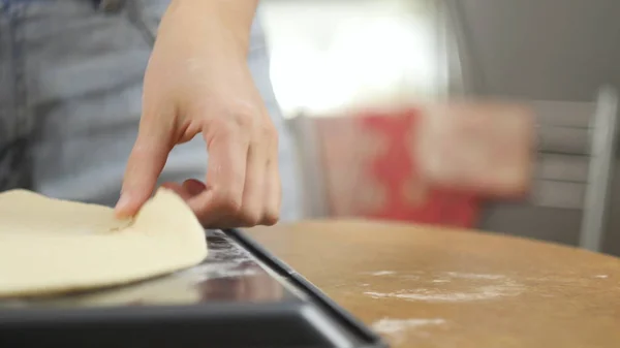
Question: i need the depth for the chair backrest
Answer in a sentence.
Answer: It's roughly 1.53 metres from the lens.

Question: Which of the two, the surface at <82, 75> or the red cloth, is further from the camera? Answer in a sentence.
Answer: The red cloth is farther.

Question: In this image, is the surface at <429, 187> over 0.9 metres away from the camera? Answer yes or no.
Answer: yes

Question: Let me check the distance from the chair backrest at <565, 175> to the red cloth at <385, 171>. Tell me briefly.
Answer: ~0.26 metres

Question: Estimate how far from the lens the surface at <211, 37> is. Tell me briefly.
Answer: Close to 0.57 metres.

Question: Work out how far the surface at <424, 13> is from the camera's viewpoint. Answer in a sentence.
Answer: It's roughly 1.67 metres from the lens.

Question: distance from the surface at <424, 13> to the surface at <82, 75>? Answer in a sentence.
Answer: It's about 1.06 metres.

